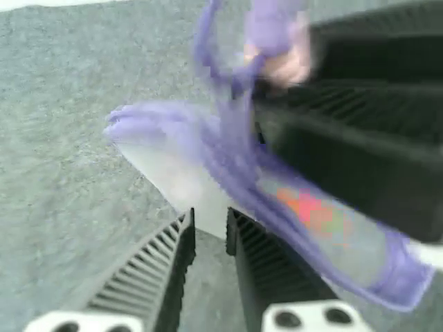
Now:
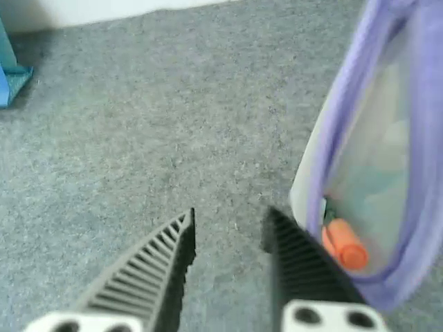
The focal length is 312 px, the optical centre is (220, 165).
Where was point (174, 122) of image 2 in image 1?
[55, 136]
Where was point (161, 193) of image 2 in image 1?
[46, 220]
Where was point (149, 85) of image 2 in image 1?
[22, 94]
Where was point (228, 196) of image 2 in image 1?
[125, 214]
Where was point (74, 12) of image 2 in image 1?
out of view
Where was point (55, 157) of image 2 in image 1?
out of view
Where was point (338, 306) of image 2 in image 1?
on the gripper
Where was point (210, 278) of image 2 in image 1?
hidden
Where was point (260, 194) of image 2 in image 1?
[158, 209]
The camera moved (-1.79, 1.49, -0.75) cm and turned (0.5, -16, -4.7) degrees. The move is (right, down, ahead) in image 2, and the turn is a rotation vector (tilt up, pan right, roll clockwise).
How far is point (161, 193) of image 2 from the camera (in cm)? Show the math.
Same point in image 1: (46, 220)
Lens distortion: small
Without the rotation = (46, 220) rotated by (-0.5, 16, 4.7) degrees = (143, 207)
Parallax in x = 143 − 161 = -18 px
Pixels from centre = 143 − 220 = -77 px
Depth = (focal length × move right − pixels from centre × move ahead) ÷ parallax = (312 × (-1.79) − (-77) × (-0.75)) ÷ (-18) = (-558.48 − 57.75) ÷ (-18) = -616.23 ÷ (-18) = 34.2 cm
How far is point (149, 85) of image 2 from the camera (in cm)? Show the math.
Same point in image 1: (22, 94)
Lens distortion: small
Without the rotation = (22, 94) rotated by (-0.5, 16, 4.7) degrees = (134, 94)
Parallax in x = 134 − 149 = -15 px
Pixels from centre = 134 − 220 = -86 px
Depth = (focal length × move right − pixels from centre × move ahead) ÷ parallax = (312 × (-1.79) − (-86) × (-0.75)) ÷ (-15) = (-558.48 − 64.5) ÷ (-15) = -622.98 ÷ (-15) = 41.5 cm
